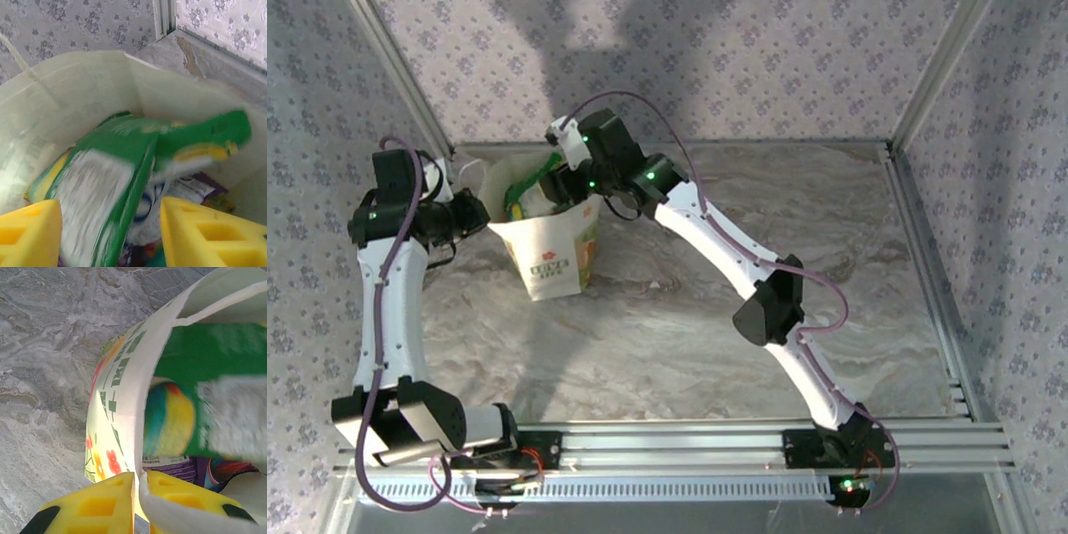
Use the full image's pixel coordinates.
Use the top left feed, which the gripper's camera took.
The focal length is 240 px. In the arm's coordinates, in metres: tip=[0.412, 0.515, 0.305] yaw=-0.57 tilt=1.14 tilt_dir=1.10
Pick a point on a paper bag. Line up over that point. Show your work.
Paper bag: pixel (64, 93)
Where the gripper would land: (144, 258)
Error right in the picture ≈ -0.046 m
Error up in the picture ≈ 0.114 m
Picture right, in the arm's axes = (cos(yaw), sin(yaw)) = (cos(-0.57), sin(-0.57)) = (0.842, -0.540)
Picture up, in the arm's axes = (-sin(yaw), cos(yaw)) = (0.540, 0.842)
Move = error right × picture right + error up × picture up = -0.046 × (0.842, -0.540) + 0.114 × (0.540, 0.842) = (0.023, 0.121) m
New position = tip + move = (0.412, 0.515) + (0.023, 0.121) = (0.435, 0.636) m
Length of the move = √(0.023² + 0.121²) = 0.123 m
Lined up before the move (within 0.02 m)? 0.123 ≥ 0.02, so no
